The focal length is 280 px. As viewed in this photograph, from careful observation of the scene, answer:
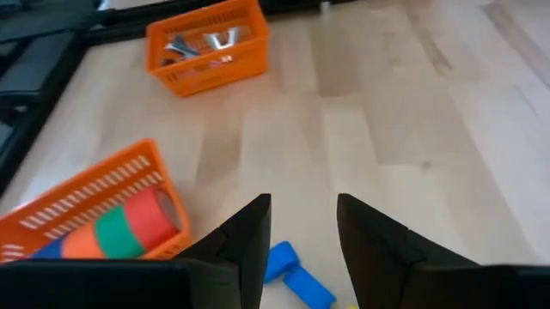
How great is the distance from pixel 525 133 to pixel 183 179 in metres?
0.352

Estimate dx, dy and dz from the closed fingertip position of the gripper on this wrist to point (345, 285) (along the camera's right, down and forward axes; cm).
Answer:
(4.4, 8.4, 11.2)

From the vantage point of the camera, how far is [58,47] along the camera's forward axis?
0.472 metres

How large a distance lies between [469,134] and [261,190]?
0.219m

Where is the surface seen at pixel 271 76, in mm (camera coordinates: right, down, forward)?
(-8, -110, 379)

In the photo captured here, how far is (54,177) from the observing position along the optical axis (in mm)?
336

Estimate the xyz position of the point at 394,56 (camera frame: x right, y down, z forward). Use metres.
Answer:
(0.154, -0.133, 0.364)

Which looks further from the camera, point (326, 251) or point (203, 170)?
point (203, 170)

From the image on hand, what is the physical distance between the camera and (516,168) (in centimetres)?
25.2

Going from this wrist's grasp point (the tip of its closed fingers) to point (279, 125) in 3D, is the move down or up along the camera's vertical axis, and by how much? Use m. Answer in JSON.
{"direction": "up", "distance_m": 0.056}

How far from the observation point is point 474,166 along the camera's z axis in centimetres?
26.0

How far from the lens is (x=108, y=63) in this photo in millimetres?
469

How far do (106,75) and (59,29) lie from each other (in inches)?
6.85

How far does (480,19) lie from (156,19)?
51.5 centimetres

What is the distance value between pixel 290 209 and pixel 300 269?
6.4cm

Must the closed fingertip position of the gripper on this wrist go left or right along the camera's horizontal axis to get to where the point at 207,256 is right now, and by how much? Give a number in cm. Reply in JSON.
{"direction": "left", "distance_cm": 2.5}

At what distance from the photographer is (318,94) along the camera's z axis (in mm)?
345

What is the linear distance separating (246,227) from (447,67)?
365mm

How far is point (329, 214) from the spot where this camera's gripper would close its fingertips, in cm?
15.6

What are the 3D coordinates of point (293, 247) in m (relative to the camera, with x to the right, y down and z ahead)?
(0.014, 0.080, 0.245)

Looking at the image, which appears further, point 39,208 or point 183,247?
point 39,208

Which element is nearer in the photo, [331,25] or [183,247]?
[183,247]

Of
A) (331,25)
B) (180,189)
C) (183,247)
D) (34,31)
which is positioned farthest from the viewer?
(34,31)

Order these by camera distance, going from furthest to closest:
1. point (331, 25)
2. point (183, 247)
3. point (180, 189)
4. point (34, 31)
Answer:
point (34, 31) → point (331, 25) → point (180, 189) → point (183, 247)

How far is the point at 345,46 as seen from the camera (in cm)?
39.1

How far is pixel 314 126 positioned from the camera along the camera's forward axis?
0.318 m

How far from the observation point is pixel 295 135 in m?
0.316
